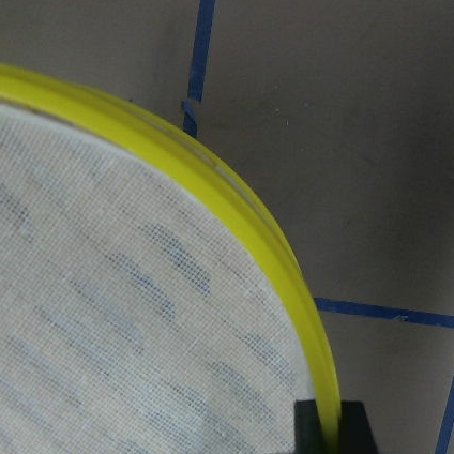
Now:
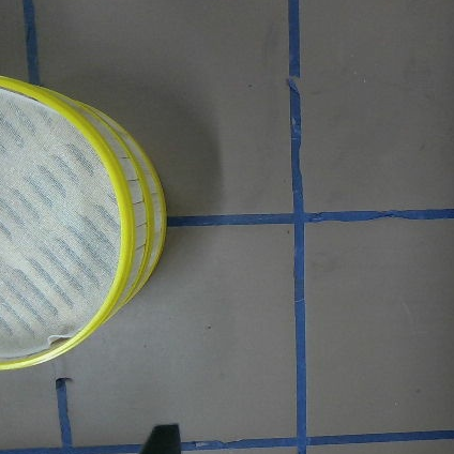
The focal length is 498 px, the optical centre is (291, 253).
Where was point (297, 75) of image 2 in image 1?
[197, 98]
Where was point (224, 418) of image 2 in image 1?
out of view
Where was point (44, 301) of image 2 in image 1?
out of view
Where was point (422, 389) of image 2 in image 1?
out of view
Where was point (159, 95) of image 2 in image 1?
hidden
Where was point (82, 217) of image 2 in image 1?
out of view
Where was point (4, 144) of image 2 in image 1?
out of view
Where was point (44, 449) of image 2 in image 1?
out of view
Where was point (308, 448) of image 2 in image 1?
out of view
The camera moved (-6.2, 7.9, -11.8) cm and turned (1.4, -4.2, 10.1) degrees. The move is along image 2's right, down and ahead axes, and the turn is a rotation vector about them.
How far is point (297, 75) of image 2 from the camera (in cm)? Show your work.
Match in image 1: (197, 98)
Lens distortion: small
With the camera's turn undone = (197, 98) rotated by (-1.4, 4.2, -10.1) degrees = (211, 128)
Parallax in x = 211 - 297 = -86 px
Pixels from centre = 211 - 291 = -80 px
Depth = (focal length * move right - pixels from centre * move ahead) / parallax = (498 * (-6.2) - (-80) * (-11.8)) / (-86) = (-3087.6 - 944) / (-86) = -4031.6 / (-86) = 46.9 cm
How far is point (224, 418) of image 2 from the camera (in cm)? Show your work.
Match in image 1: out of view, so can't triangulate
Estimated depth: about 51.6 cm
